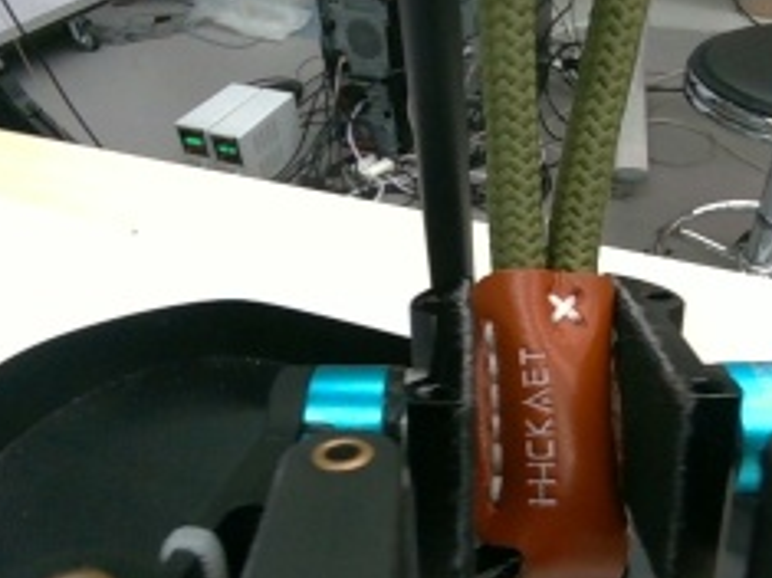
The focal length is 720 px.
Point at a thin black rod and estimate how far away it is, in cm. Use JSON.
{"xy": [445, 172], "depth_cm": 16.3}
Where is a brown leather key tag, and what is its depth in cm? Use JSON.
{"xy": [550, 513], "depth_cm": 8.5}
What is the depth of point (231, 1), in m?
2.45
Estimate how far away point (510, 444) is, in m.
0.09
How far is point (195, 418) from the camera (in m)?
0.25
